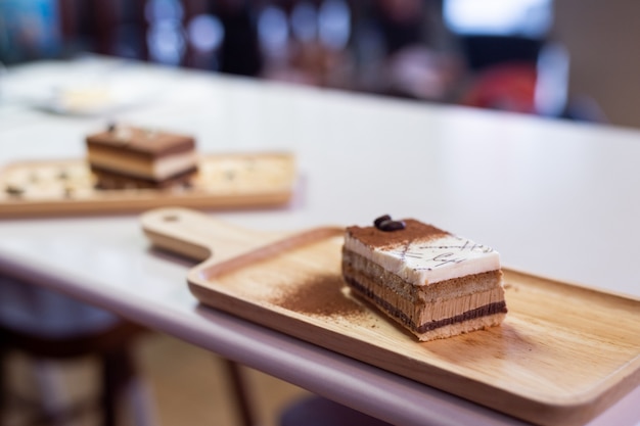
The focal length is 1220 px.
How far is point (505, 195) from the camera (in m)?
1.050
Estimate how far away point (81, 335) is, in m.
1.189
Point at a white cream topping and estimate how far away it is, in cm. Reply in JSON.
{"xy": [430, 257], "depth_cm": 74.5}
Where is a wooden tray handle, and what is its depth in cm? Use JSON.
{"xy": [200, 234], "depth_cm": 90.1}
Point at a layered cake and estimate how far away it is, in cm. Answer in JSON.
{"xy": [424, 277], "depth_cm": 72.4}
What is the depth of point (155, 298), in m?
0.830
